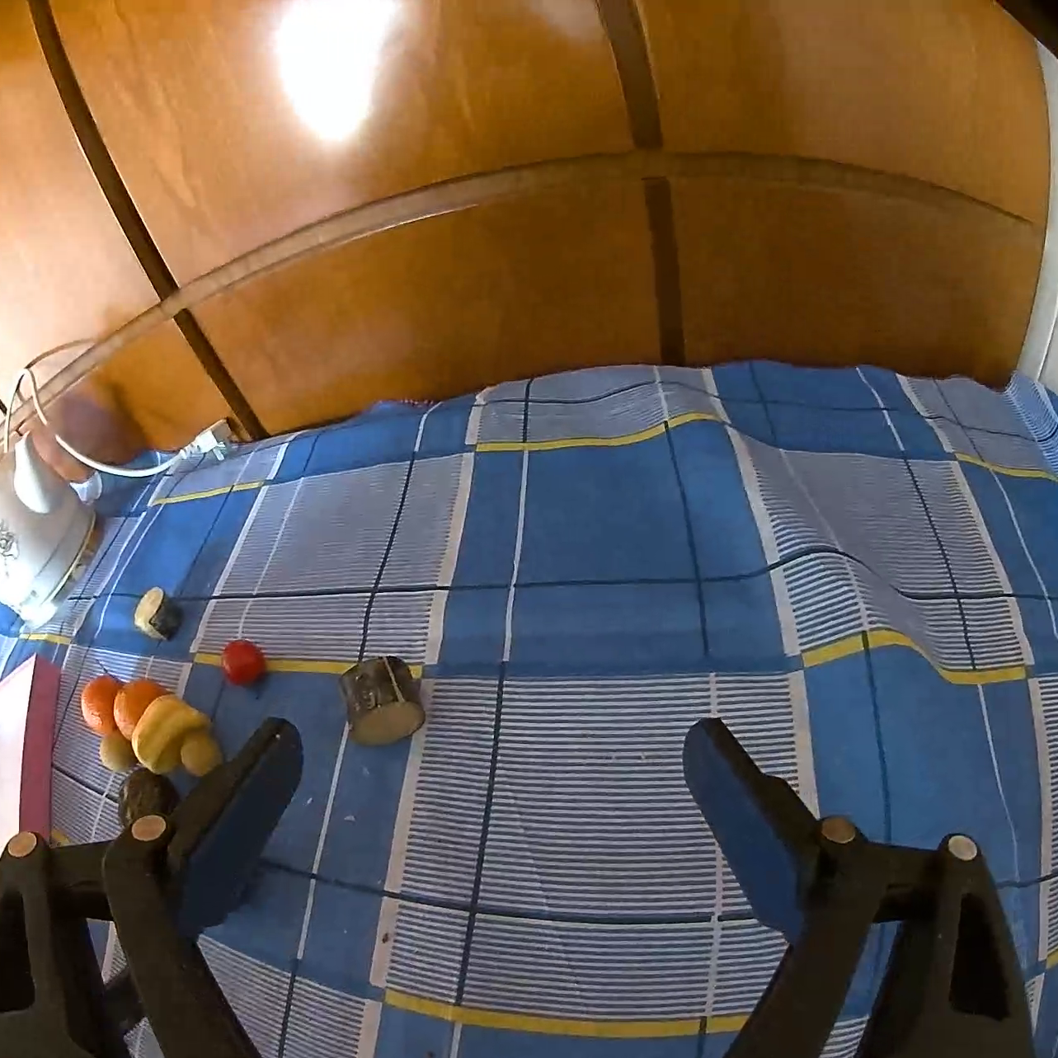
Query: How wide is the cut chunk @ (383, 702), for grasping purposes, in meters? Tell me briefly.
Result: For the cut chunk @ (383, 702), the width is 0.032 m.
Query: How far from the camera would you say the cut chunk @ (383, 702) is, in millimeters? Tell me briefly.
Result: The cut chunk @ (383, 702) sits 205 mm from the camera.
